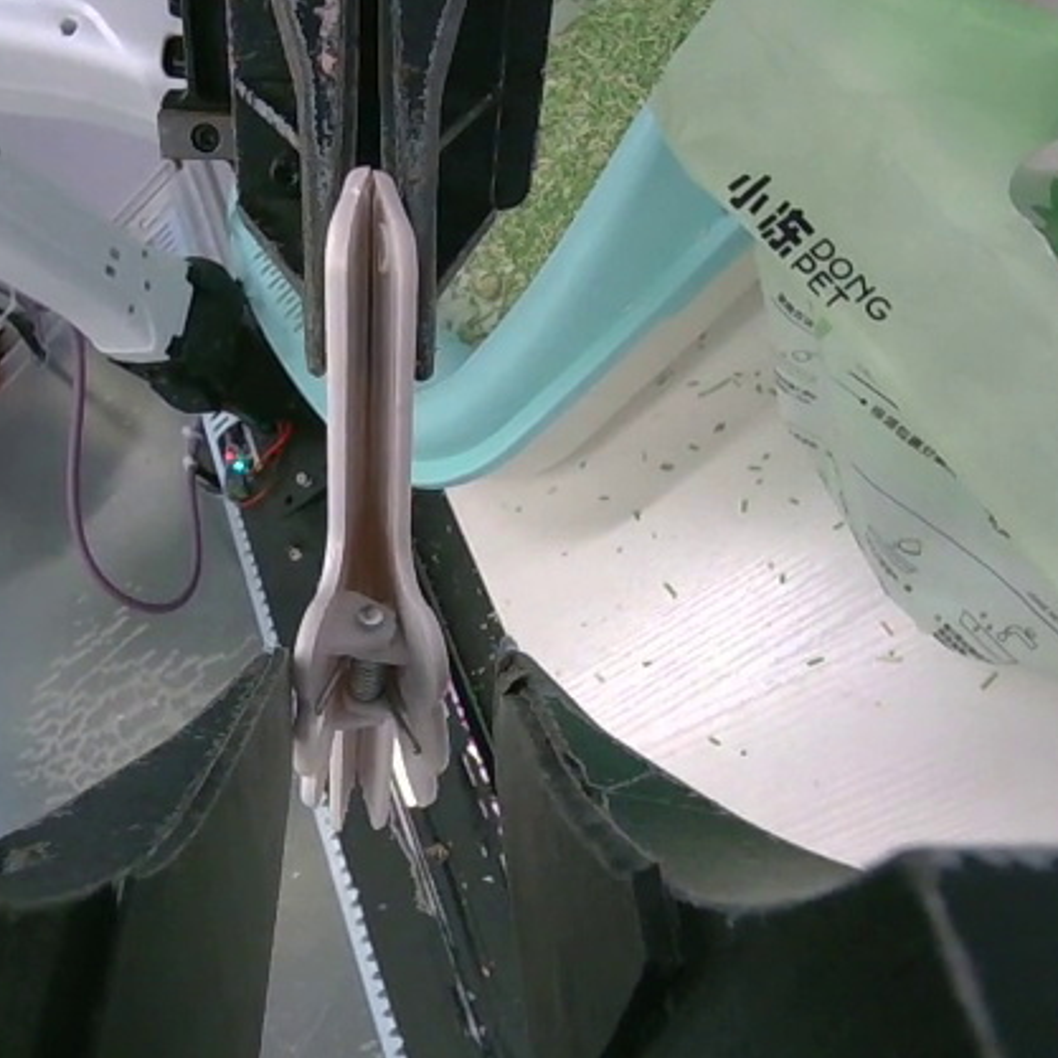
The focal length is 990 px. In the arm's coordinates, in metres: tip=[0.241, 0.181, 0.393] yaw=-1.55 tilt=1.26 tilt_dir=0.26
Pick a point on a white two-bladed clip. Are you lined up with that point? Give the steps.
White two-bladed clip: at (369, 655)
Spot straight below the gripper: (393, 670)
Offset right in the picture ≈ 0.000 m
Offset up in the picture ≈ 0.002 m
Picture right, in the arm's axes = (cos(yaw), sin(yaw)) = (cos(-1.55), sin(-1.55)) = (0.021, -1.000)
Picture up, in the arm's axes = (-sin(yaw), cos(yaw)) = (1.000, 0.021)
Move = offset right · picture right + offset up · picture up = 0.000 · (0.021, -1.000) + 0.002 · (1.000, 0.021) = (0.002, 0.000) m
Target = tip + move = (0.241, 0.181) + (0.002, 0.000) = (0.243, 0.181) m
Length of the move = √(0.002² + 0.000²) = 0.002 m
Lined up (within 0.02 m)? 0.002 < 0.02, so yes
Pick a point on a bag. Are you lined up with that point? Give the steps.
Bag: at (858, 97)
Spot straight below the gripper: (393, 670)
Offset right in the picture ≈ 0.059 m
Offset up in the picture ≈ 0.192 m
Picture right, in the arm's axes = (cos(yaw), sin(yaw)) = (cos(-1.55), sin(-1.55)) = (0.021, -1.000)
Picture up, in the arm's axes = (-sin(yaw), cos(yaw)) = (1.000, 0.021)
Move = offset right · picture right + offset up · picture up = 0.059 · (0.021, -1.000) + 0.192 · (1.000, 0.021) = (0.193, -0.055) m
Target = tip + move = (0.241, 0.181) + (0.193, -0.055) = (0.434, 0.126) m
Length of the move = √(0.193² + (-0.055)²) = 0.201 m
Lined up (within 0.02 m)? 0.201 ≥ 0.02, so no
